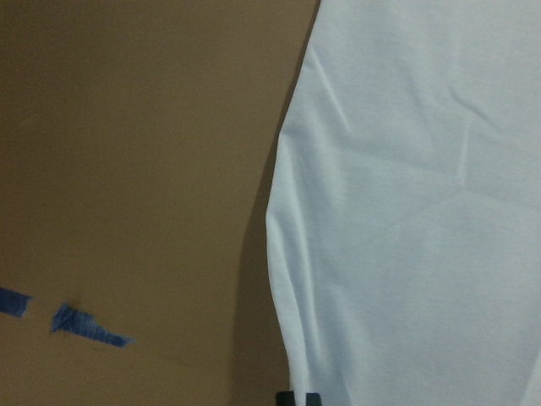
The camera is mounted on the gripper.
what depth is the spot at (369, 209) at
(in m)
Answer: 0.177 m.
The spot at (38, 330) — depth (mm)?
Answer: 171 mm.
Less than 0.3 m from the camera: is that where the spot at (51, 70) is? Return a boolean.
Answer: True
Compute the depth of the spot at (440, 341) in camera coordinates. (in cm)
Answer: 17.6 cm.
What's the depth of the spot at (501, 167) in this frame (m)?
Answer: 0.180 m.
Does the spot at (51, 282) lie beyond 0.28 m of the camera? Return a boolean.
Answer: False
